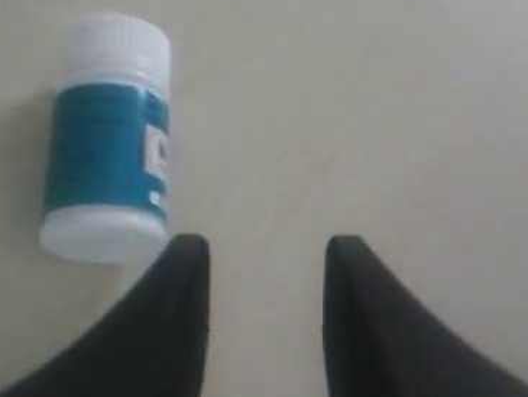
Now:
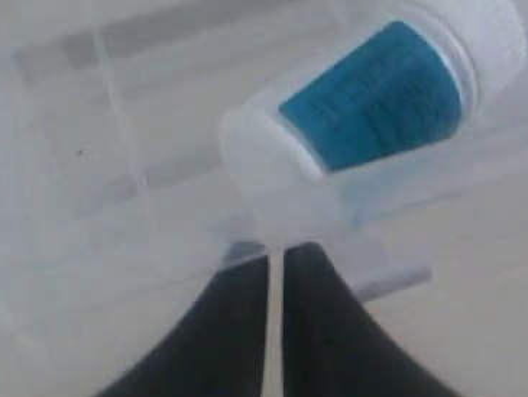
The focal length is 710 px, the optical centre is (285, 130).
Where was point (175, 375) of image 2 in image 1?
on the gripper
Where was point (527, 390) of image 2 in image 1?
out of view
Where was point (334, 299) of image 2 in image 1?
on the gripper
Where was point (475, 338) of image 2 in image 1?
out of view
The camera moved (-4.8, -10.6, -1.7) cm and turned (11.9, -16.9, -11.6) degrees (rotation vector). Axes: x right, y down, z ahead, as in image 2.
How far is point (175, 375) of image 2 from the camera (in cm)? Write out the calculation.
Match in image 1: it moves with the camera, so can't triangulate
Depth ≈ 7.4 cm
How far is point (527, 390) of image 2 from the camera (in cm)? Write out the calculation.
Match in image 1: out of view, so can't triangulate
Depth ≈ 30.3 cm
